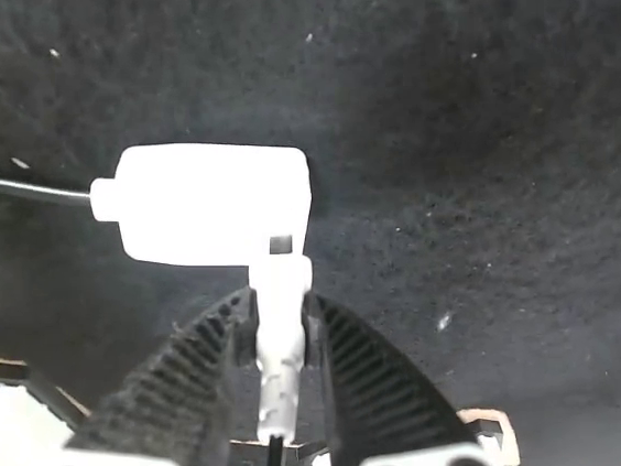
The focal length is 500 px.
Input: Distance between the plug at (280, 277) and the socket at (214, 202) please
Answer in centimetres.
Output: ~2.5 centimetres
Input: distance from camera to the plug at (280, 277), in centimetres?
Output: ~12.7 centimetres
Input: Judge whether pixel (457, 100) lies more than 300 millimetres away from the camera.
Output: no
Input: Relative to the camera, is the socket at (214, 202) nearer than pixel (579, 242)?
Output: yes
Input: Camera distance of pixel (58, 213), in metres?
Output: ~0.145 metres
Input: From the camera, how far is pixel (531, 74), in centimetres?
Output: ~12.3 centimetres
